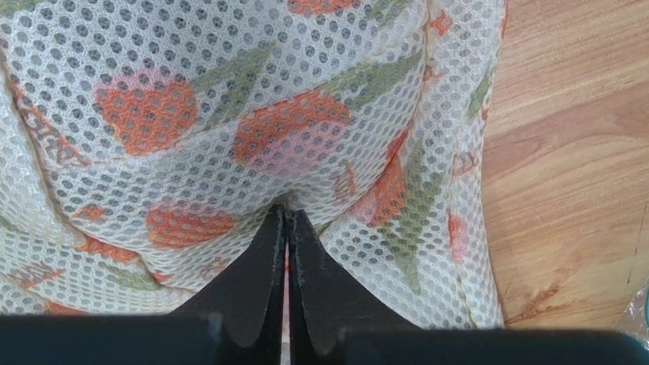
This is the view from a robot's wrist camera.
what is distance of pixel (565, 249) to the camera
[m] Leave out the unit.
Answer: 0.186
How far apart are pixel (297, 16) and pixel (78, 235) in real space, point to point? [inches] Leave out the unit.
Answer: 2.9
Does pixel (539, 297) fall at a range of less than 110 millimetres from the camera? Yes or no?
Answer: no
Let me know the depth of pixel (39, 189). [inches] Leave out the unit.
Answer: 4.4
